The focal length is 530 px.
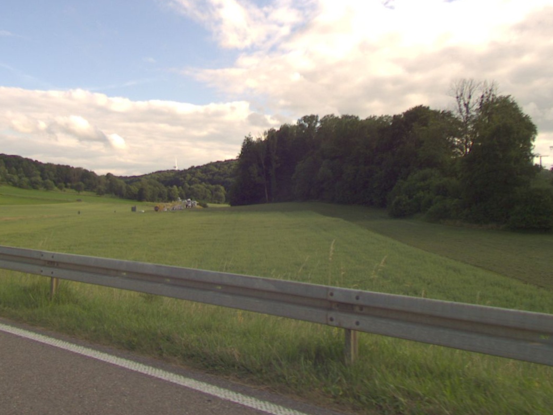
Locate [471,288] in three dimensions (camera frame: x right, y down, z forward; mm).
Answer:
(13470, 5419, 39092)

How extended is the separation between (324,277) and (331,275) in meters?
0.77

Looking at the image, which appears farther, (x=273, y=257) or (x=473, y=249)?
(x=473, y=249)

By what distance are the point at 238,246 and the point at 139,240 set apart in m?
15.7

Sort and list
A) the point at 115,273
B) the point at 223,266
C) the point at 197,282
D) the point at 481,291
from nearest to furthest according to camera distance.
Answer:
the point at 481,291, the point at 197,282, the point at 115,273, the point at 223,266

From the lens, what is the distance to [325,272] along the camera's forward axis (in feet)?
150

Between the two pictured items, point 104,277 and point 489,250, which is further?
point 489,250

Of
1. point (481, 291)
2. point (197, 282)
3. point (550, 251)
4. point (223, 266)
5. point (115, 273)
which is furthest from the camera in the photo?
point (550, 251)

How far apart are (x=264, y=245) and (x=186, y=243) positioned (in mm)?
10478

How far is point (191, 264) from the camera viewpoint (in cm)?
4940

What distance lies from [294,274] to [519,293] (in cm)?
1630

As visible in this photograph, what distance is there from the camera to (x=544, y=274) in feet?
169

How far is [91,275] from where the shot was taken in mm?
41954

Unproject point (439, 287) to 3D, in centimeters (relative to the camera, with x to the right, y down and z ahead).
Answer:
(1135, 540, 3910)

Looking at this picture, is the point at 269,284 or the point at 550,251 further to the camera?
the point at 550,251

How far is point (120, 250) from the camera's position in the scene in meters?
61.9

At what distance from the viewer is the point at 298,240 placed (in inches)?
2892

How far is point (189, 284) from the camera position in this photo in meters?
37.9

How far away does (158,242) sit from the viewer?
233ft

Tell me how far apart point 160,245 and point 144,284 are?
29.2 meters

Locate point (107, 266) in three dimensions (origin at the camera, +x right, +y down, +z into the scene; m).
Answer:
(-15.49, 5.25, 47.33)

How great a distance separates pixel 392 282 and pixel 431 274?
4889 mm

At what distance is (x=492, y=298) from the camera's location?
115 ft
